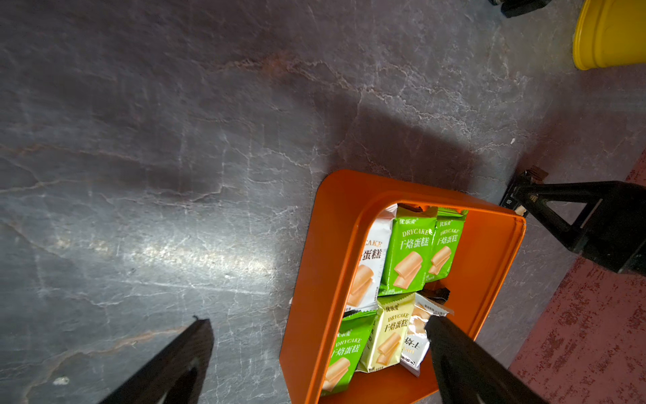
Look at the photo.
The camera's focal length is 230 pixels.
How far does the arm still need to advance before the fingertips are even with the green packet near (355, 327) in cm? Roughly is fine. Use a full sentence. The approach-axis offset between the TCP and the green packet near (355, 327) is 6 centimeters.
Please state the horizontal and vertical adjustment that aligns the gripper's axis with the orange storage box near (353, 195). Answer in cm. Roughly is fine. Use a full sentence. The in-plane displacement from the gripper axis to the orange storage box near (353, 195) amounts to 2 centimeters to the right and 3 centimeters up.
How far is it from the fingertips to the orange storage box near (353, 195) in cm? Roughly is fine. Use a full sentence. The Euclidean distance from the gripper fingertips to the orange storage box near (353, 195) is 7 centimeters.
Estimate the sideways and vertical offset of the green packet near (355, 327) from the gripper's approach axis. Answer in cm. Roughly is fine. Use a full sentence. The alignment correction needed for the green packet near (355, 327) in the tool frame is 3 centimeters to the right and 8 centimeters down.
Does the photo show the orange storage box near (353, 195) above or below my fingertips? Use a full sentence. In the photo, the orange storage box near (353, 195) is above the fingertips.
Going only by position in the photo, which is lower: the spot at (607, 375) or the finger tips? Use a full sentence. In the photo, the spot at (607, 375) appears lower than the finger tips.
